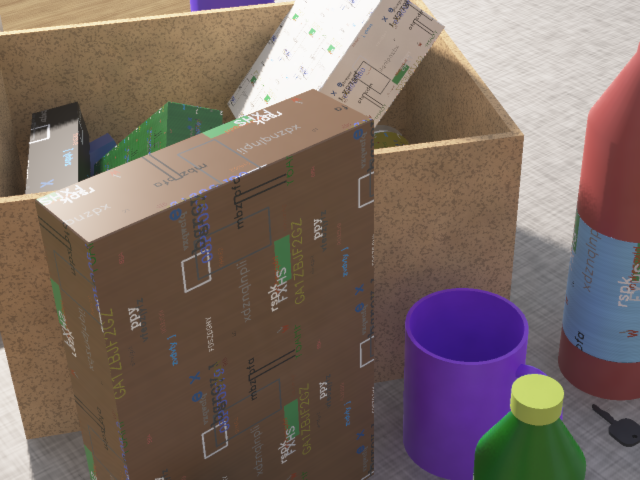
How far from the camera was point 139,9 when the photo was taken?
397.6cm

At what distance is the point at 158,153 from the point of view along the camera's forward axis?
0.645 metres

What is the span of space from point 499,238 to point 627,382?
0.520 feet

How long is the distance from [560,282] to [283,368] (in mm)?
409

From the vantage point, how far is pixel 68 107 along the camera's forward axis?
40.32 inches

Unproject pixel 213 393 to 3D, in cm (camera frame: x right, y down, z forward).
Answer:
(-6.5, 9.4, 68.4)

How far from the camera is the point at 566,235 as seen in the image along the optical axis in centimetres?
110.4

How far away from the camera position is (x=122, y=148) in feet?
3.082

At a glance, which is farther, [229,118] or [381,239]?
[229,118]

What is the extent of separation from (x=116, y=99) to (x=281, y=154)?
461 mm

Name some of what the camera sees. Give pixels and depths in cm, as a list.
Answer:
- box (224,301): 65.5 cm

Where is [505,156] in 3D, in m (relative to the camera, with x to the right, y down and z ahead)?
(0.139, -0.062, 0.832)

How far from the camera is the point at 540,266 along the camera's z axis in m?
1.062

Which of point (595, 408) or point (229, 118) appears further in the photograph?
point (229, 118)

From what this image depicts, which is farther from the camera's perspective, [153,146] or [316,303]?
[153,146]

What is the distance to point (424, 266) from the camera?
87.4 cm

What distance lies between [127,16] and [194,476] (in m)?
3.407

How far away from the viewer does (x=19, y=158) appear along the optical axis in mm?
1073
